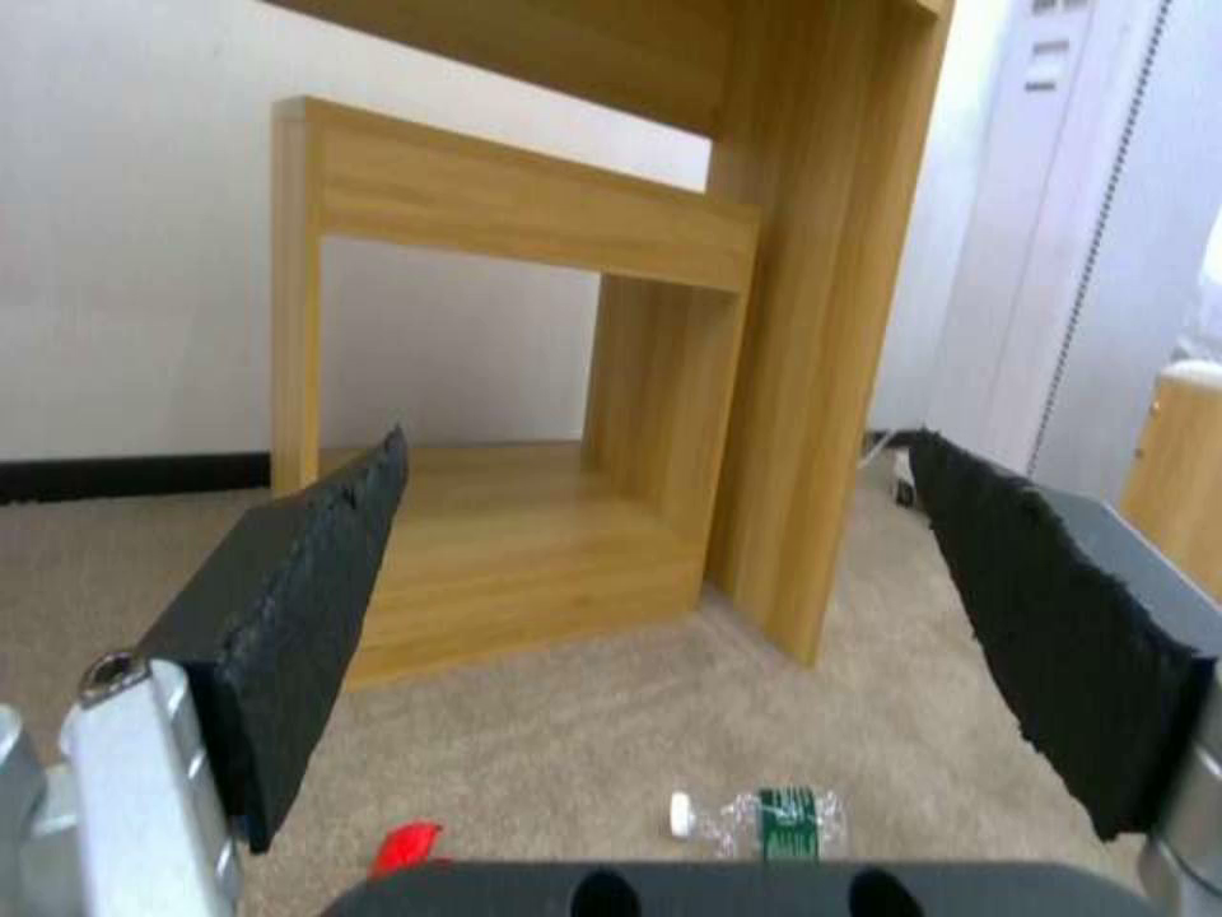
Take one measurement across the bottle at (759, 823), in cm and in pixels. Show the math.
True size ≈ 17.0 cm
Opposite edges: (671, 823), (845, 823)
Size in pixels = 845 − 671 = 174 px
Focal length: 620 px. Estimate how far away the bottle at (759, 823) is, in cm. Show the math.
Distance = focal length × true size / size in pixels = 620 × 17.0 / 174 = 60.6 cm
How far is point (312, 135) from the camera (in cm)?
56.3
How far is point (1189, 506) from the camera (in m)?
1.017
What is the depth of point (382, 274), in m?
1.092
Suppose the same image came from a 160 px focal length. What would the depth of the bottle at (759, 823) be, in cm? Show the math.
Distance = focal length × true size / size in pixels = 160 × 17.0 / 174 = 15.6 cm
